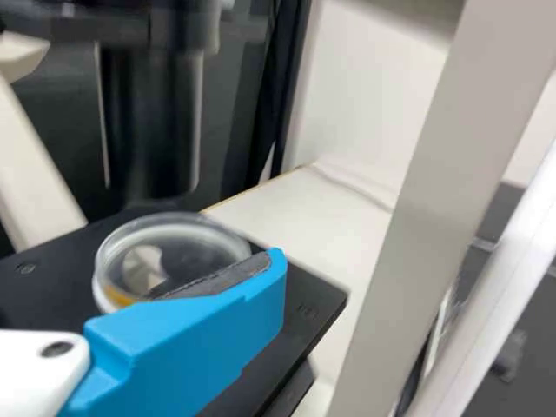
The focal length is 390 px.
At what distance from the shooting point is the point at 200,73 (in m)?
0.179

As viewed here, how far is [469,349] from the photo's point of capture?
17.3cm

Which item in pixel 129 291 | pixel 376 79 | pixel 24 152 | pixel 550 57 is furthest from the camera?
pixel 376 79

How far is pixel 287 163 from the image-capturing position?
1053mm

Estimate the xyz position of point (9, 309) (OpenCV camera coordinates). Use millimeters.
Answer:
(-149, 56, 217)

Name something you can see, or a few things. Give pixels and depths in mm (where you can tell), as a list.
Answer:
- clear round petri dish (169,261)
- black stage (304,304): 258 mm

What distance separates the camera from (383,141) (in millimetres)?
914

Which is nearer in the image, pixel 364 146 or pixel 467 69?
pixel 467 69

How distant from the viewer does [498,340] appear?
16.7 centimetres

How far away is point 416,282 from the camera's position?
121mm

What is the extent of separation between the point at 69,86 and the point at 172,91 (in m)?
0.573

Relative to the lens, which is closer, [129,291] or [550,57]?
[550,57]

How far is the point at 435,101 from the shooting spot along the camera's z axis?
10.0 cm

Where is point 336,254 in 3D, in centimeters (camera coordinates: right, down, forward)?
(10.0, 8.0, 66.6)

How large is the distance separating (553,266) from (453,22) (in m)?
0.406

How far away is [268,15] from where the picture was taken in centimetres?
93.8

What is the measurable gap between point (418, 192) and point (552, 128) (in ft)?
2.602

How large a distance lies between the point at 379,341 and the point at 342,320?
41.0 centimetres
